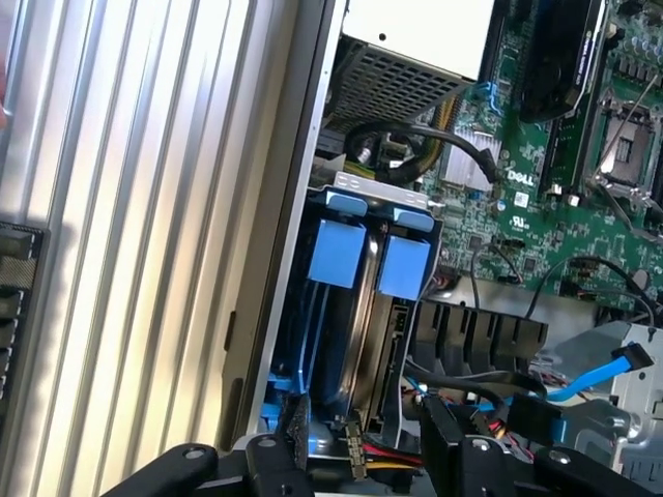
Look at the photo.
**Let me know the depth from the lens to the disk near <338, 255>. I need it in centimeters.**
17.5 cm.

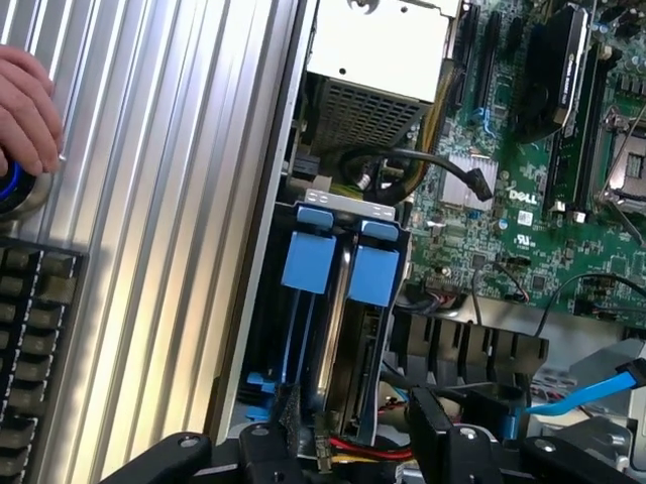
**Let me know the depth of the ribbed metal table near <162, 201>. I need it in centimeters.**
33.7 cm.

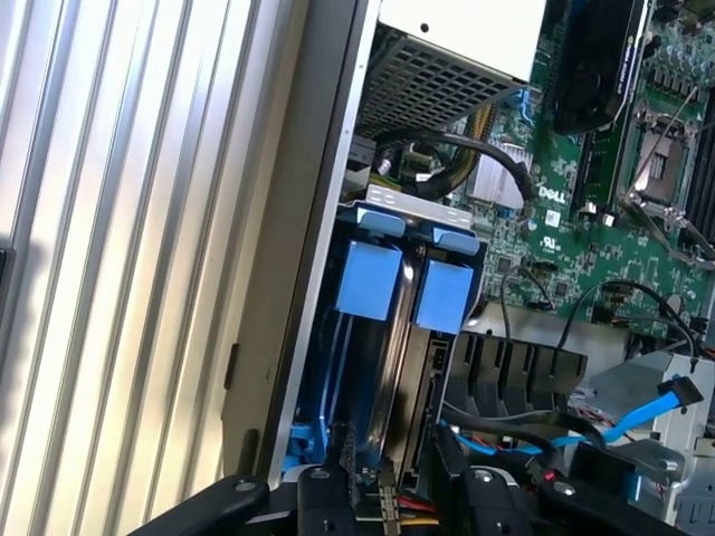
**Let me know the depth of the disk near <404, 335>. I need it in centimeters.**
17.3 cm.

